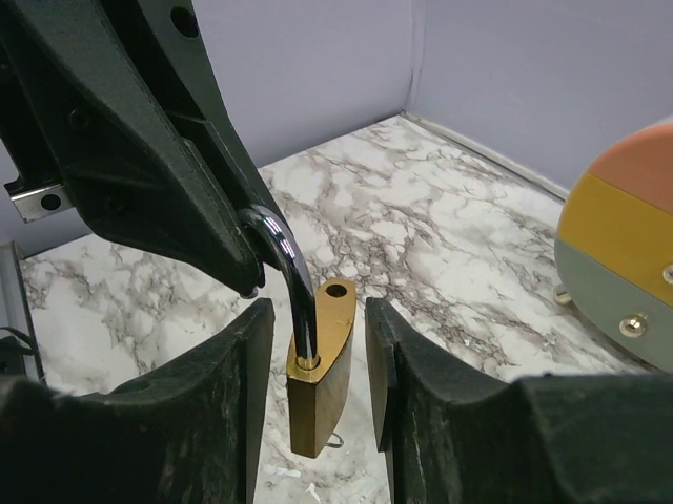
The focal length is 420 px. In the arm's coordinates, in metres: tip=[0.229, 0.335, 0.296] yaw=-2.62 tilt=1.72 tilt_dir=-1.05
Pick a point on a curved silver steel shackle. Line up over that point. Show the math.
Curved silver steel shackle: pixel (258, 217)
Going straight down, the gripper lands at: (319, 304)
Error right in the picture: about -0.014 m
Error up in the picture: about -0.010 m, ignoring height (the point only appears above the landing spot because of the viewpoint)
Picture right, in the arm's axes = (cos(yaw), sin(yaw)) = (cos(-2.62), sin(-2.62)) = (-0.867, -0.498)
Picture up, in the arm's axes = (-sin(yaw), cos(yaw)) = (0.498, -0.867)
Move = error right * picture right + error up * picture up = -0.014 * (-0.867, -0.498) + (-0.010) * (0.498, -0.867) = (0.007, 0.016) m
Target = tip + move = (0.229, 0.335) + (0.007, 0.016) = (0.236, 0.351) m
Length of the move = sqrt(0.007^2 + 0.016^2) = 0.017 m
Lined up before the move (within 0.02 m)? 0.017 < 0.02, so yes
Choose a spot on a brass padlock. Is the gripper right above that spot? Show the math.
Brass padlock: pixel (319, 361)
Going straight down, the gripper lands at: (319, 304)
Error right in the picture: about 0.001 m
Error up in the picture: about -0.031 m
Picture right, in the arm's axes = (cos(yaw), sin(yaw)) = (cos(-2.62), sin(-2.62)) = (-0.867, -0.498)
Picture up, in the arm's axes = (-sin(yaw), cos(yaw)) = (0.498, -0.867)
Move = error right * picture right + error up * picture up = 0.001 * (-0.867, -0.498) + (-0.031) * (0.498, -0.867) = (-0.016, 0.026) m
Target = tip + move = (0.229, 0.335) + (-0.016, 0.026) = (0.213, 0.361) m
Length of the move = sqrt((-0.016)^2 + 0.026^2) = 0.031 m
Lined up (within 0.02 m)? 0.031 >= 0.02, so no
